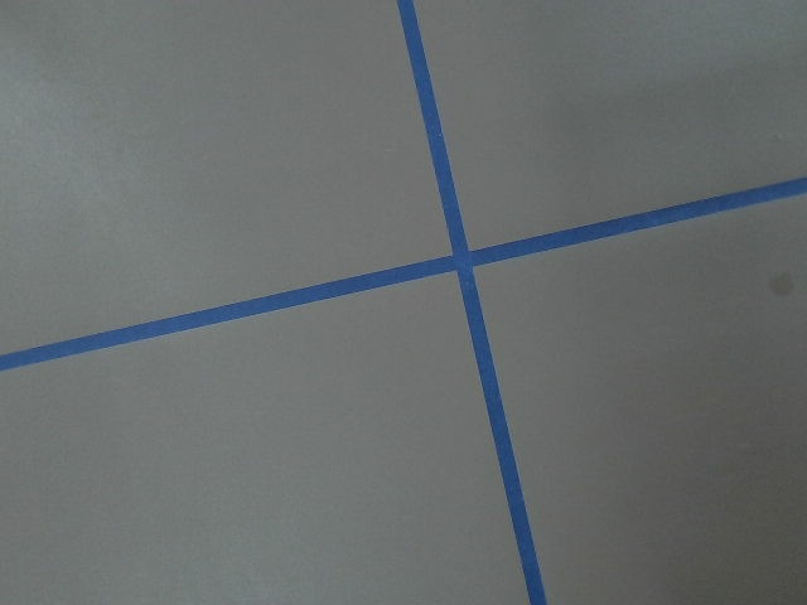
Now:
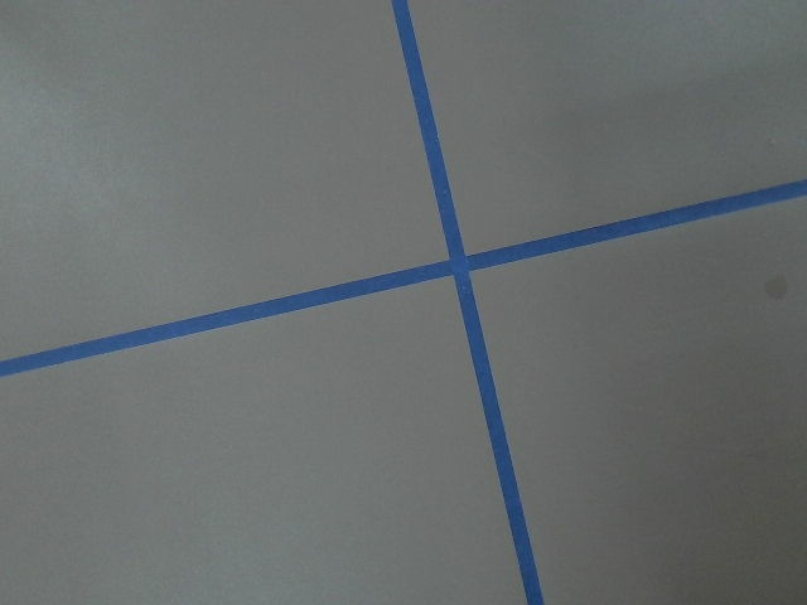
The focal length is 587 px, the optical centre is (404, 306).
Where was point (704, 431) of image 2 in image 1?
[708, 429]
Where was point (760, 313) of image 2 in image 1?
[766, 310]
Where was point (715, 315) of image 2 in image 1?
[720, 312]
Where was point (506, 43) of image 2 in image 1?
[511, 36]
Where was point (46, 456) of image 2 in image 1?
[44, 451]
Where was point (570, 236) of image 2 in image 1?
[575, 231]
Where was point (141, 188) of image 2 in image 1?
[142, 181]
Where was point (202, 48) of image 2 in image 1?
[204, 40]
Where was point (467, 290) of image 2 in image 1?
[470, 286]
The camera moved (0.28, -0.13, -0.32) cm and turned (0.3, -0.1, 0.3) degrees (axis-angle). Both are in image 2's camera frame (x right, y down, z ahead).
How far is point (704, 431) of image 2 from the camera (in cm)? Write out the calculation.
Match in image 1: (708, 429)
Lens distortion: small
Corrected for the turn = (708, 429) rotated by (-0.3, 0.1, -0.3) degrees = (710, 431)
Parallax in x = 710 - 704 = 6 px, too small to triangulate
Estimated depth ≈ 36.8 cm
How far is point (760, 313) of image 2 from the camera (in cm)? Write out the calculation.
Match in image 1: (766, 310)
Lens distortion: small
Corrected for the turn = (766, 310) rotated by (-0.3, 0.1, -0.3) degrees = (767, 311)
Parallax in x = 767 - 760 = 7 px, too small to triangulate
Estimated depth ≈ 36.8 cm
